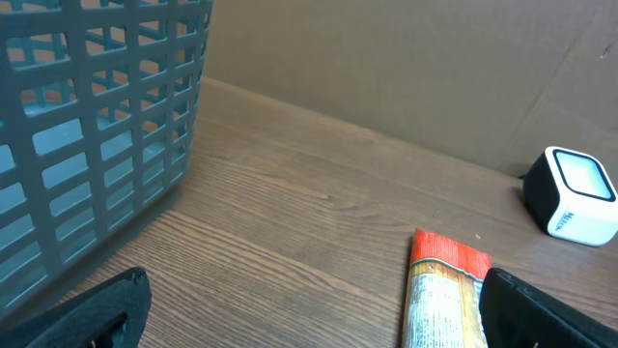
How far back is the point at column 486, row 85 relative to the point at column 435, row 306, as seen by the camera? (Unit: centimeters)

Just about 25.7 centimetres.

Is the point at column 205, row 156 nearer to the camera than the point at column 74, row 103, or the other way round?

The closer one is the point at column 74, row 103.

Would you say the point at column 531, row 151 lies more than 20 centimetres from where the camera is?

Yep

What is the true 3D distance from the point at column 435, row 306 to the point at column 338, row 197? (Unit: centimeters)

Approximately 18.5 centimetres.

